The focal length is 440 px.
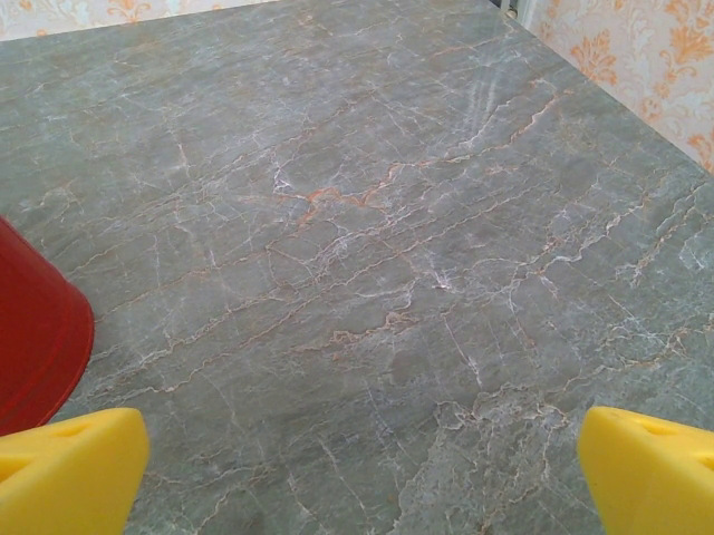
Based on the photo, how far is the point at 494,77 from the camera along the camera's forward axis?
30.0cm

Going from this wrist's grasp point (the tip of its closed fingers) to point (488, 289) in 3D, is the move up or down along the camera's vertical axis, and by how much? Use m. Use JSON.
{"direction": "up", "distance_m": 0.024}

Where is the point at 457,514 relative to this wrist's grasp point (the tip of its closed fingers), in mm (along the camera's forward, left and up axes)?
(43, -30, -44)

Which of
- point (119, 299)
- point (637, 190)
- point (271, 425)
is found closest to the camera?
point (271, 425)

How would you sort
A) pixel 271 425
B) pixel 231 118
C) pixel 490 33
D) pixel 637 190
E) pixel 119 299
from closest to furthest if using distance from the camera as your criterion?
pixel 271 425, pixel 119 299, pixel 637 190, pixel 231 118, pixel 490 33

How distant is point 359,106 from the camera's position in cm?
28.0

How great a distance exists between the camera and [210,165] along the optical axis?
0.245m

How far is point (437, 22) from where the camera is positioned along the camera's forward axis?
1.164 ft

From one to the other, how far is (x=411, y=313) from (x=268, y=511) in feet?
0.291

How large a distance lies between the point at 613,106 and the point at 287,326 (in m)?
0.250

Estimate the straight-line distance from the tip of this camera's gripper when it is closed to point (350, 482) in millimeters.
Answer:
62

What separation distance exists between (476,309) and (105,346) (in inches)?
6.03

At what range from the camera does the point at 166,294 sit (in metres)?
0.191

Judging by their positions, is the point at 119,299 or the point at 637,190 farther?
the point at 637,190

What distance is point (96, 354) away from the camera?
17.3 centimetres

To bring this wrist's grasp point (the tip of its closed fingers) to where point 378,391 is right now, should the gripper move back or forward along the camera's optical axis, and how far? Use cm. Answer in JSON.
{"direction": "forward", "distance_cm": 6.8}

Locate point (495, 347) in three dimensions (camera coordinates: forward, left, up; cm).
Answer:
(17.2, -5.3, -3.3)

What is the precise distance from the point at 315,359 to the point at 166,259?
0.293 ft

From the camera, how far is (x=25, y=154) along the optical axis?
25.5 centimetres

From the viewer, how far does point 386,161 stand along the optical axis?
0.244 m

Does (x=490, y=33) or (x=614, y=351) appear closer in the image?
(x=614, y=351)

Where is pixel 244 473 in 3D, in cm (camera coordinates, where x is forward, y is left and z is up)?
(14.5, 3.9, -7.0)

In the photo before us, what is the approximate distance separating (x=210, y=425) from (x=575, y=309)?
0.497ft

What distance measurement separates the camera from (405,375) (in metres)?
0.166

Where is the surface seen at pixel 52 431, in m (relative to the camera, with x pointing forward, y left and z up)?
(0.078, 0.056, -0.030)

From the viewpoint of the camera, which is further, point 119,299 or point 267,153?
point 267,153

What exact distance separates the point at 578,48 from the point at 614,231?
0.250 m
